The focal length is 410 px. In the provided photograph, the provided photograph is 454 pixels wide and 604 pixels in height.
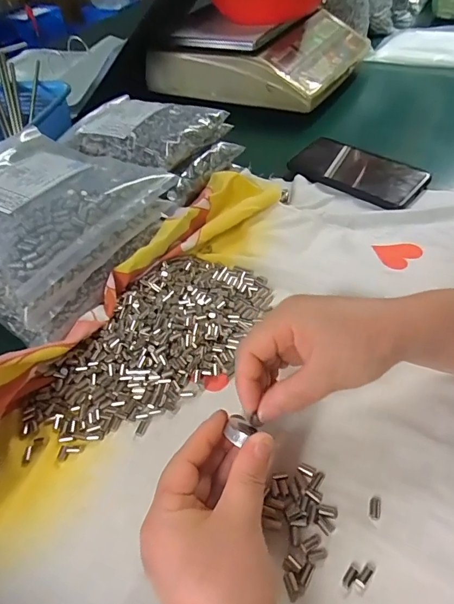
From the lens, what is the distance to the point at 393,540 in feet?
0.82

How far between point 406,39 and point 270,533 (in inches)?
35.43

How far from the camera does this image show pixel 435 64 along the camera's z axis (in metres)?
0.73

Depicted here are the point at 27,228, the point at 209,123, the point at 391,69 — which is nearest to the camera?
the point at 27,228

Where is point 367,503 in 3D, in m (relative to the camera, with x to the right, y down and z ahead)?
(0.091, 0.131, 0.267)

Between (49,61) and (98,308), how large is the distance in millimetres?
706

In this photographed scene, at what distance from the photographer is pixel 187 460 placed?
9.26 inches

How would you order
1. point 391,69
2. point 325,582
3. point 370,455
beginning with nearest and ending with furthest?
point 325,582 → point 370,455 → point 391,69

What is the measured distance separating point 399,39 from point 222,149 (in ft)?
1.85

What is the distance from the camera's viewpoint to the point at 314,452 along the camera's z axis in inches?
11.50

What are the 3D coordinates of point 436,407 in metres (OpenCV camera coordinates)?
(0.155, 0.078, 0.306)

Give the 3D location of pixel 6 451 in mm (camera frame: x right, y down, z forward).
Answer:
(-171, 116, 319)

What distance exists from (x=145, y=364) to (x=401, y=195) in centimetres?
34.2

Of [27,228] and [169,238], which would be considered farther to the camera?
[169,238]

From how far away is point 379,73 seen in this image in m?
0.77

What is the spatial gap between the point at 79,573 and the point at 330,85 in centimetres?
71.0

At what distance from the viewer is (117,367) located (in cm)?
35.5

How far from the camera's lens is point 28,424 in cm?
33.4

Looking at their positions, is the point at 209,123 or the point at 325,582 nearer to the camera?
the point at 325,582

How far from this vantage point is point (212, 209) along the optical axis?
46.0cm

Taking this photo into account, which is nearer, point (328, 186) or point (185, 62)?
point (328, 186)

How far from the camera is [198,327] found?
37.0cm

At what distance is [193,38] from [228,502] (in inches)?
27.38
